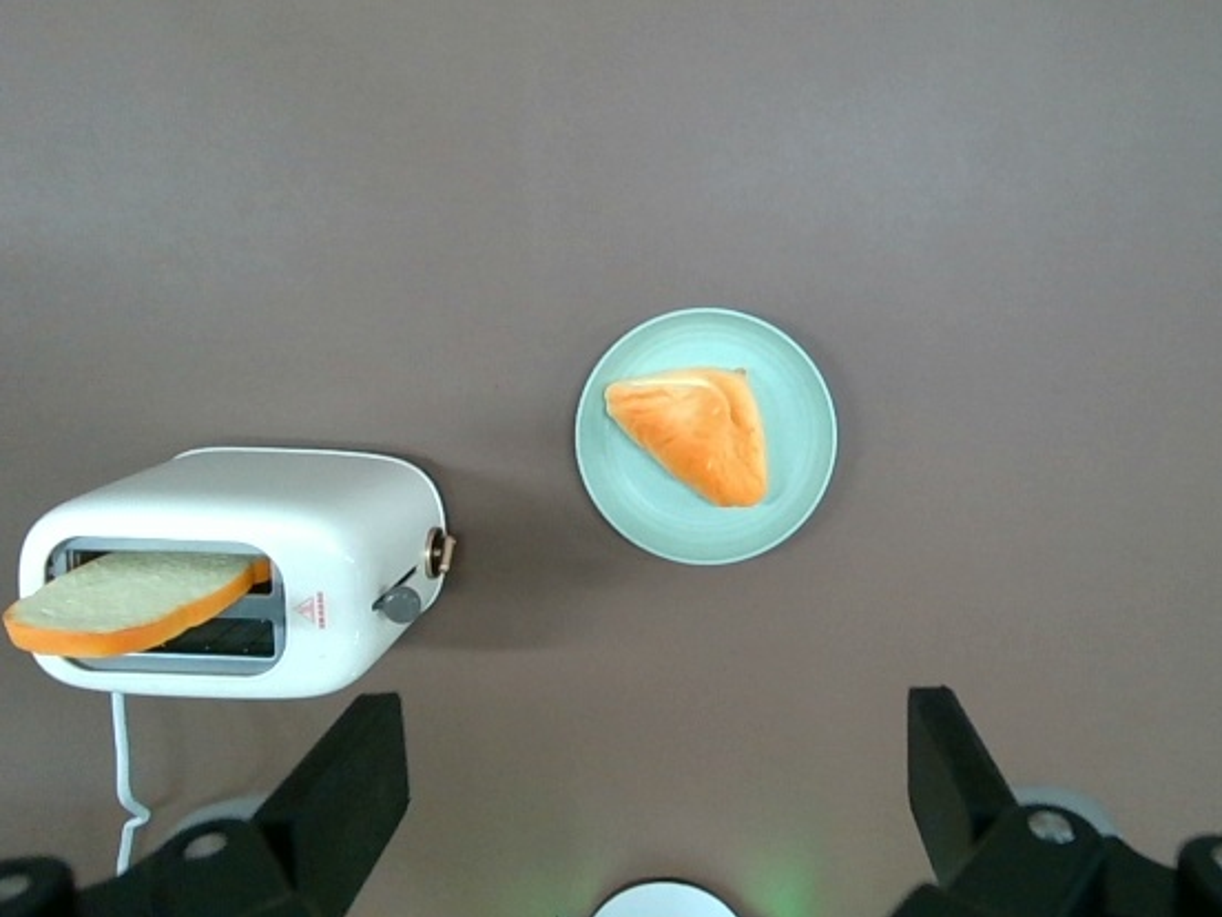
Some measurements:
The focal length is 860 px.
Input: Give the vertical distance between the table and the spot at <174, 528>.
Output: 16 cm
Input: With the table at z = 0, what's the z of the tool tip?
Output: 52 cm
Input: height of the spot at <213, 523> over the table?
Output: 16 cm
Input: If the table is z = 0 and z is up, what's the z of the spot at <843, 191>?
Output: 0 cm
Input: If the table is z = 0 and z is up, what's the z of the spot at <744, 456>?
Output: 3 cm
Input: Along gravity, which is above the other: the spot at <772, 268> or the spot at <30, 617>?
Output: The spot at <30, 617>
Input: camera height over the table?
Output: 67 cm
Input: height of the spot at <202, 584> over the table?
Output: 17 cm
